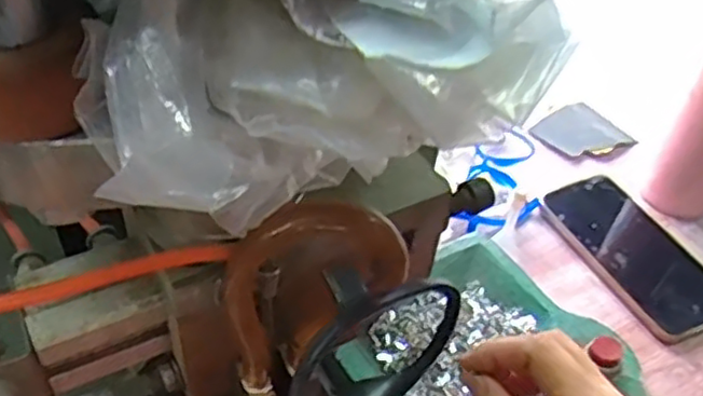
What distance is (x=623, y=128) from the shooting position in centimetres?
73.6

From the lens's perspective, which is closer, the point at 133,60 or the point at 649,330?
the point at 133,60

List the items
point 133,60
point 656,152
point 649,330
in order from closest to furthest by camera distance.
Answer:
point 133,60 → point 649,330 → point 656,152

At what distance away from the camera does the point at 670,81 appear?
2.121 ft

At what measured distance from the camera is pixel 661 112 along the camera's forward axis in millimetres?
656

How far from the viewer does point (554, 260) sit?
61.0 centimetres

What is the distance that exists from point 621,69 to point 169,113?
2.404ft

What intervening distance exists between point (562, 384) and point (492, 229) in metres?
0.243

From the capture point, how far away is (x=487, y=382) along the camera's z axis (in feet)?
1.264

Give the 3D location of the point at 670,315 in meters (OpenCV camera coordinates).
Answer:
(0.245, 0.093, 0.576)

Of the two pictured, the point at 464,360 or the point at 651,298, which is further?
the point at 651,298

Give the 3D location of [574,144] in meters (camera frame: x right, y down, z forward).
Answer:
(0.209, -0.049, 0.712)

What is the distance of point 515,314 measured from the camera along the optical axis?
1.575ft

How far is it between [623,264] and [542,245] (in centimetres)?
6.4

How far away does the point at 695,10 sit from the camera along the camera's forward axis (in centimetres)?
64.5

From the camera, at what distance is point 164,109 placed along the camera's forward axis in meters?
0.123

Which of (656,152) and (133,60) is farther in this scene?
(656,152)

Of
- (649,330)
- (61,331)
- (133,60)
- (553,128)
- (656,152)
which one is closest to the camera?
(133,60)

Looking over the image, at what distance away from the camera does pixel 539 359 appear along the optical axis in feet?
1.198

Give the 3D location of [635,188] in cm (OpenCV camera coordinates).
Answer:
(24.7, -0.7, 65.9)

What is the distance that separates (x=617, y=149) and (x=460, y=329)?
32.5cm

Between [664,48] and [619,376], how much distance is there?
361mm

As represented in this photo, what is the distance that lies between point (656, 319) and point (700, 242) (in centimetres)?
10.1
